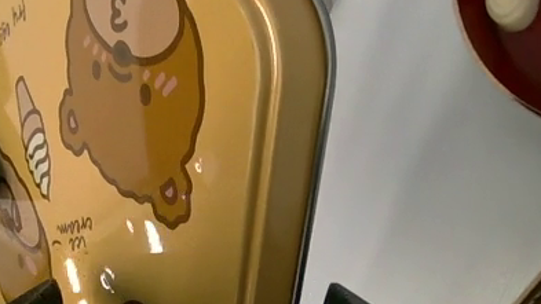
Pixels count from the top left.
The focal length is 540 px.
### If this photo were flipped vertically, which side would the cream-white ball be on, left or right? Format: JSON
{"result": "right"}

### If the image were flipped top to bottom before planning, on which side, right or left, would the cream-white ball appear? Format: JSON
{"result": "right"}

